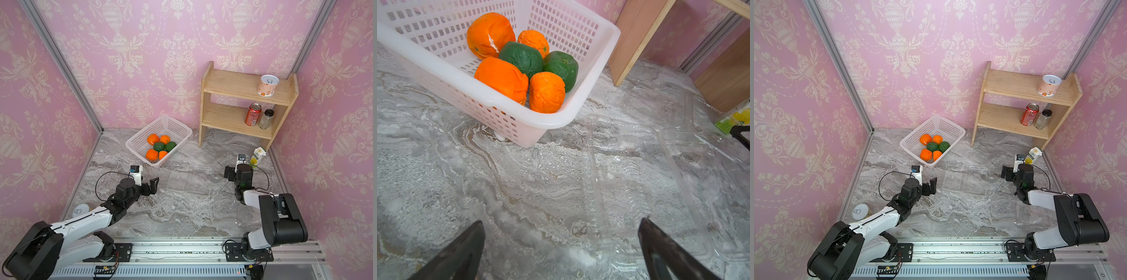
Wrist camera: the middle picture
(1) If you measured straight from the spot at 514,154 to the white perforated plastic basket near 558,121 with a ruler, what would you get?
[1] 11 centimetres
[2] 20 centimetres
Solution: 1
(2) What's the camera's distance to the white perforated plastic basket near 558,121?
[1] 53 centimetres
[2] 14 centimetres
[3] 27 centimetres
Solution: 2
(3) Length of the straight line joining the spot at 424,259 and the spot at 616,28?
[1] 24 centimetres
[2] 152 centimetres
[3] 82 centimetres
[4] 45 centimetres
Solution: 4
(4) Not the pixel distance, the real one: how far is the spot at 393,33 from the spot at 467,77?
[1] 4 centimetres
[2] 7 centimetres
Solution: 2
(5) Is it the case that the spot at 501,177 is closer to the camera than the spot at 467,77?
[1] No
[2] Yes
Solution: 1
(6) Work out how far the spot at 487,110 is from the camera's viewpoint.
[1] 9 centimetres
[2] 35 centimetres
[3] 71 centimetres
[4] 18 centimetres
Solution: 4
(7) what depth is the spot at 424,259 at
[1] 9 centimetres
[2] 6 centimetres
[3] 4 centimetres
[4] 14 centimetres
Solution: 4
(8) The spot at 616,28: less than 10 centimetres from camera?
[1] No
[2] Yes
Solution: 1
